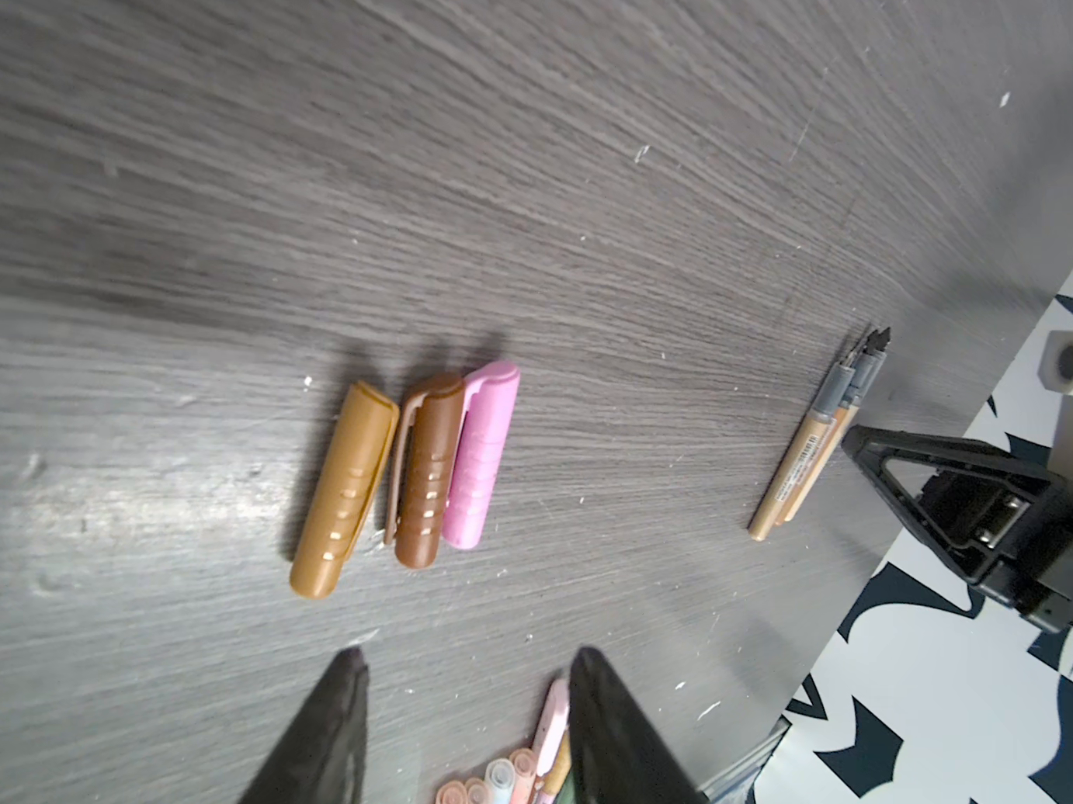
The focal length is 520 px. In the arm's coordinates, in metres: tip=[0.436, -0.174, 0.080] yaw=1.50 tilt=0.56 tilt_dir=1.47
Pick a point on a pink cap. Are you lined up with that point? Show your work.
Pink cap: at (494, 381)
Spot straight below the gripper: (348, 507)
Offset right in the picture ≈ 0.046 m
Offset up in the picture ≈ 0.021 m
Picture right, in the arm's axes = (cos(yaw), sin(yaw)) = (cos(1.50), sin(1.50)) = (0.071, 0.997)
Picture up, in the arm's axes = (-sin(yaw), cos(yaw)) = (-0.997, 0.071)
Move = offset right × picture right + offset up × picture up = 0.046 × (0.071, 0.997) + 0.021 × (-0.997, 0.071) = (-0.018, 0.047) m
New position = tip + move = (0.436, -0.174) + (-0.018, 0.047) = (0.418, -0.127) m
Length of the move = √((-0.018)² + 0.047²) = 0.050 m
Lined up (within 0.02 m)? 0.050 ≥ 0.02, so no
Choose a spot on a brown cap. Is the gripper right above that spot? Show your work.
Brown cap: at (370, 414)
Spot straight below the gripper: (348, 507)
Offset right in the picture ≈ 0.008 m
Offset up in the picture ≈ 0.025 m
Picture right, in the arm's axes = (cos(yaw), sin(yaw)) = (cos(1.50), sin(1.50)) = (0.071, 0.997)
Picture up, in the arm's axes = (-sin(yaw), cos(yaw)) = (-0.997, 0.071)
Move = offset right × picture right + offset up × picture up = 0.008 × (0.071, 0.997) + 0.025 × (-0.997, 0.071) = (-0.024, 0.010) m
New position = tip + move = (0.436, -0.174) + (-0.024, 0.010) = (0.412, -0.164) m
Length of the move = √((-0.024)² + 0.010²) = 0.026 m
Lined up (within 0.02 m)? 0.026 ≥ 0.02, so no
